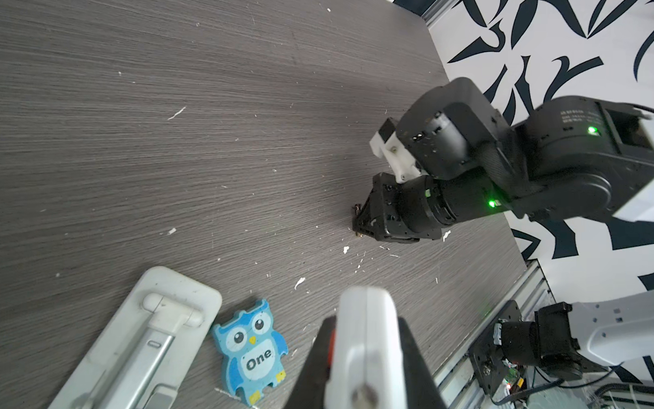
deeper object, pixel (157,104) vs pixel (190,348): pixel (157,104)
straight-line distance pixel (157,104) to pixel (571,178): 37 cm
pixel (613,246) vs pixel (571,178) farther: pixel (613,246)
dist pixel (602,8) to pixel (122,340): 91 cm
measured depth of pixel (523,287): 59 cm
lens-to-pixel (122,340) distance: 23 cm
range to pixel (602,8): 47 cm
